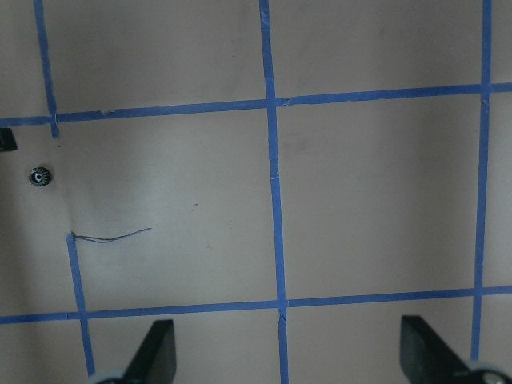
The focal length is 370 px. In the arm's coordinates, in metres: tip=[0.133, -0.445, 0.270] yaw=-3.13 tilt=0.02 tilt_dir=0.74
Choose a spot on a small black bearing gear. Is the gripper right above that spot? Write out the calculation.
Small black bearing gear: at (40, 178)
Spot straight below the gripper: (272, 215)
Gap right in the picture ≈ -0.267 m
Gap up in the picture ≈ 0.049 m
Picture right, in the arm's axes = (cos(yaw), sin(yaw)) = (cos(-3.13), sin(-3.13)) = (-1.000, -0.012)
Picture up, in the arm's axes = (-sin(yaw), cos(yaw)) = (0.012, -1.000)
Move = gap right * picture right + gap up * picture up = -0.267 * (-1.000, -0.012) + 0.049 * (0.012, -1.000) = (0.268, -0.046) m
New position = tip + move = (0.133, -0.445) + (0.268, -0.046) = (0.401, -0.491) m
Distance to move = sqrt(0.268^2 + (-0.046)^2) = 0.272 m
Lined up (within 0.02 m)? 0.272 >= 0.02, so no
